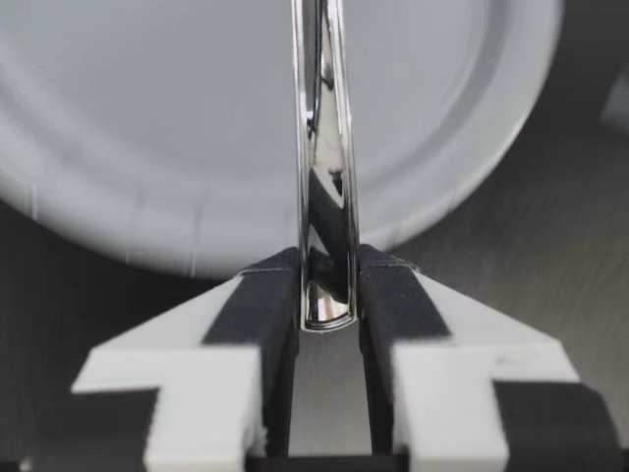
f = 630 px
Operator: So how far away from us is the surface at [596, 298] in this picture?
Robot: 25.2 cm
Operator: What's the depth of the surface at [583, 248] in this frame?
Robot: 25.3 cm
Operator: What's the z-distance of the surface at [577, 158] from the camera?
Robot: 25.4 cm
